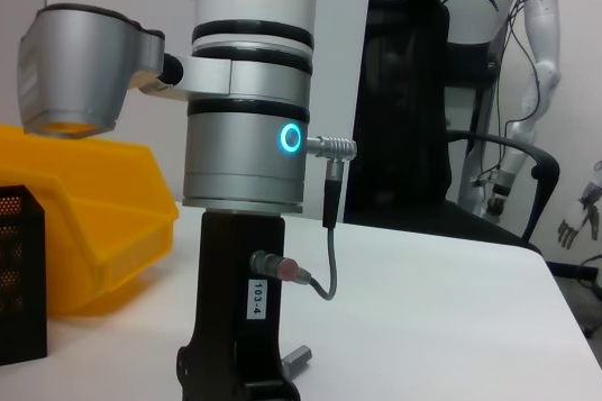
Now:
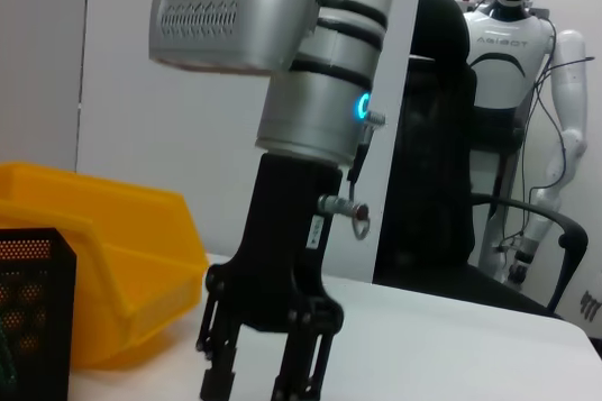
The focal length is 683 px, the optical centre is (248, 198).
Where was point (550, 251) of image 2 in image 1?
[526, 182]
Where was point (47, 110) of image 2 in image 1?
[14, 69]
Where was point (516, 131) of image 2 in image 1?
[490, 66]
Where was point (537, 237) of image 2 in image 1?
[513, 170]
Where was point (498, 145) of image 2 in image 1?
[473, 80]
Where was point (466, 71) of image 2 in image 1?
[439, 8]
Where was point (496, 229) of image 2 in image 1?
[475, 164]
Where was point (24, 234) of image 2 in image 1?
out of view
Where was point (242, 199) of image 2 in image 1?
hidden
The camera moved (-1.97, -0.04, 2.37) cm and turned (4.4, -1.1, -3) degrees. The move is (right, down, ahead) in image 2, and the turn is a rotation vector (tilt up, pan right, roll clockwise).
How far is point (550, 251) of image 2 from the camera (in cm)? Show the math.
Match in image 1: (526, 182)
Lens distortion: small
Without the rotation = (526, 182) rotated by (-4.4, 1.1, 3) degrees = (541, 250)
Parallax in x = 541 - 550 = -9 px, too small to triangulate
Depth: about 257.7 cm
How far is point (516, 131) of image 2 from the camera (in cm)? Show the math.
Match in image 1: (490, 66)
Lens distortion: small
Without the rotation = (490, 66) rotated by (-4.4, 1.1, 3) degrees = (507, 132)
Parallax in x = 507 - 516 = -9 px, too small to triangulate
Depth: about 232.6 cm
